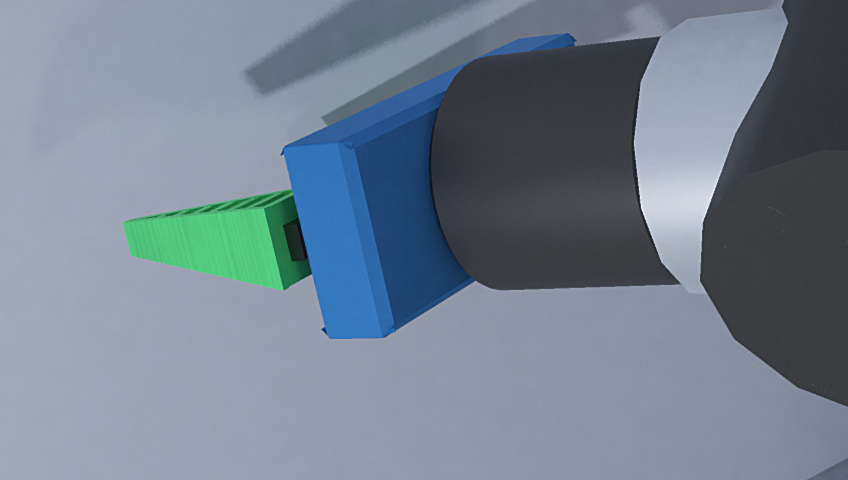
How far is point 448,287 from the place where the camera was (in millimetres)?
590

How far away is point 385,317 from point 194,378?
21.8 cm

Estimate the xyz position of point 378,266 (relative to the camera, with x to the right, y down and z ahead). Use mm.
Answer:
(-13, 7, 563)

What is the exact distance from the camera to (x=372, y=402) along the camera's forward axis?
0.810 meters

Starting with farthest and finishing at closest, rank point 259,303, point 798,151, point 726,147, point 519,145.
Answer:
point 259,303, point 519,145, point 726,147, point 798,151

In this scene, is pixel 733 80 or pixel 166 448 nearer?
pixel 733 80

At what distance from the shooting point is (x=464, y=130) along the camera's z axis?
57.5 centimetres

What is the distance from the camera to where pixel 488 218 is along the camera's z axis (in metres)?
0.573

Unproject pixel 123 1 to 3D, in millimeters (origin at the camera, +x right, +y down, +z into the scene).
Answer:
(-98, -78, 661)

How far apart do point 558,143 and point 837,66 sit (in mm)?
94

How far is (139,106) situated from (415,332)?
0.542 feet

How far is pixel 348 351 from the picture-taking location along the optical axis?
2.588 ft

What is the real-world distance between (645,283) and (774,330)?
58 mm

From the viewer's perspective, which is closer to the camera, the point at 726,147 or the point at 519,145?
the point at 726,147

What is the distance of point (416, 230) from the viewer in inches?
22.75

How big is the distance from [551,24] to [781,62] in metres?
0.227

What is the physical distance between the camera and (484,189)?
57.0cm

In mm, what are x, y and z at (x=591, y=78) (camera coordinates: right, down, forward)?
(46, -45, 559)

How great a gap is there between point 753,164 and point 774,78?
3.5cm

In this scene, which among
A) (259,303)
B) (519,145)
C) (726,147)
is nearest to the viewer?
(726,147)

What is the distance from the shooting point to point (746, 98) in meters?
0.521

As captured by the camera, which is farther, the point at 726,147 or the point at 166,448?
the point at 166,448

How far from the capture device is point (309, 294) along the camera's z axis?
764 millimetres
